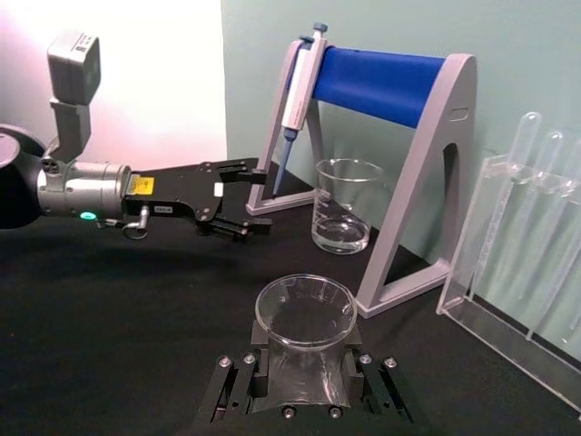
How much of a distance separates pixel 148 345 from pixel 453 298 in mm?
339

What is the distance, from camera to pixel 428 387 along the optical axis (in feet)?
1.063

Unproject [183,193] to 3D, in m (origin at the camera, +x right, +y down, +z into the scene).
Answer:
(-0.107, -0.026, 0.367)

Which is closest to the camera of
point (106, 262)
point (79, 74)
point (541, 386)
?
point (79, 74)

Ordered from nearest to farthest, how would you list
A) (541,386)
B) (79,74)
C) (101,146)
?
(79,74) → (541,386) → (101,146)

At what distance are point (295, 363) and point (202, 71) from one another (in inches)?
40.06

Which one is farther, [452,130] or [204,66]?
[204,66]

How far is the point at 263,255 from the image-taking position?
0.503m

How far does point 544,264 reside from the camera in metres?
0.371

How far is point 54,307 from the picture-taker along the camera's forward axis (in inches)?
15.32

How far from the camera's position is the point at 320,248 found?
0.530 metres

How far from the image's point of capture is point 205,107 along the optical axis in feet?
3.483

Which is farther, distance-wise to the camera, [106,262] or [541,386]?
[106,262]

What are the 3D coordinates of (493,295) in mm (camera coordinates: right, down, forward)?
(249, 94, 431)

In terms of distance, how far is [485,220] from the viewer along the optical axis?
0.367 metres

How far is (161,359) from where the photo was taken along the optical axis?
1.102 ft

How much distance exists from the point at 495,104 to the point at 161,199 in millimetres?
370

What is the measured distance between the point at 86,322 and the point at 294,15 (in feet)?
2.043

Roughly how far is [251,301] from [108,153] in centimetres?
80.6

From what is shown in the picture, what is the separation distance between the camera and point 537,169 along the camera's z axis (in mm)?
312

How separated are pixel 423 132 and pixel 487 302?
0.793ft

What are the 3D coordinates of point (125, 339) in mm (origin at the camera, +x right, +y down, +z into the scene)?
(-163, 121, 355)

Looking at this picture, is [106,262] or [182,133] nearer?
[106,262]
